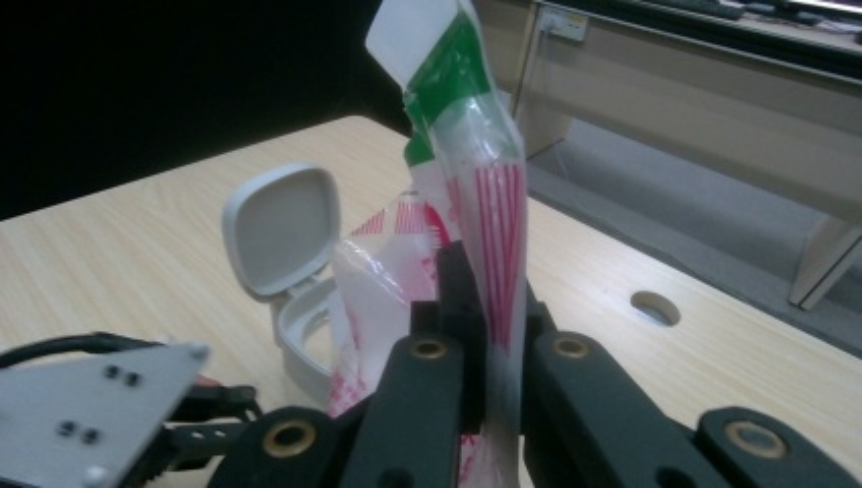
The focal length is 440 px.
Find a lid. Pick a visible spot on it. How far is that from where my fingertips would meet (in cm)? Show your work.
Where the fingertips would meet: at (465, 270), depth: about 11.2 cm
Lid: at (279, 218), depth: about 25.5 cm
Ahead = object depth - fingertip depth = 25.5 - 11.2 = 14.3 cm
Right of the fingertips: about -9.6 cm
Down from the fingertips: about -2.1 cm
Straight-line distance = sqrt(ahead^2 + right^2 + down^2) = sqrt(14.3^2 + (-9.6)^2 + (-2.1)^2) = 17.4 cm
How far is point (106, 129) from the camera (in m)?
0.798
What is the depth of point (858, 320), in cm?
150.9
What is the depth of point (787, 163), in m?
1.390
